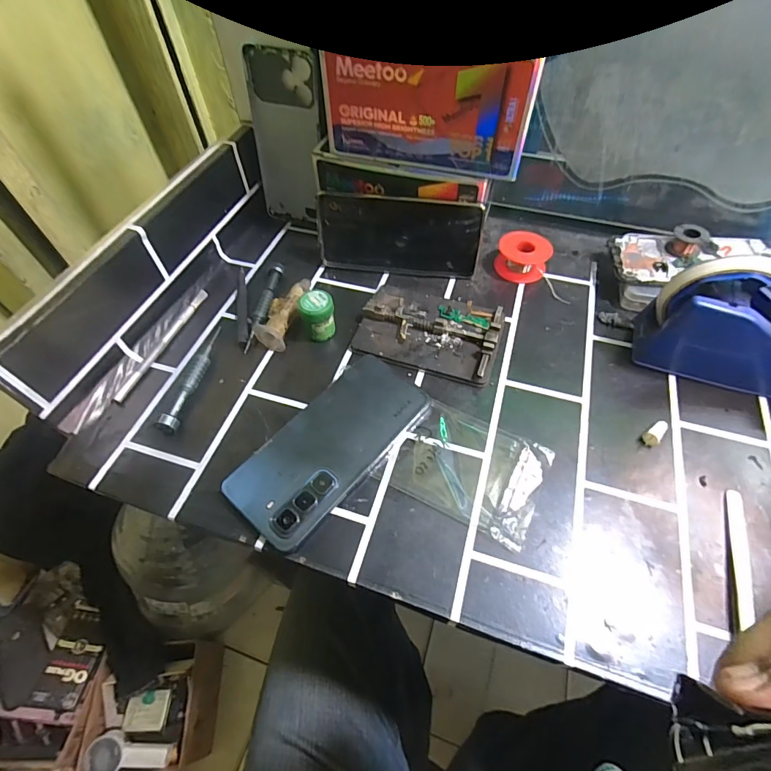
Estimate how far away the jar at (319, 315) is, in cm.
38.7
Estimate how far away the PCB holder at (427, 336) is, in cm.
39.1
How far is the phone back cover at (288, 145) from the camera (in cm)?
44.8
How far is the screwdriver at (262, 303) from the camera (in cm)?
41.0
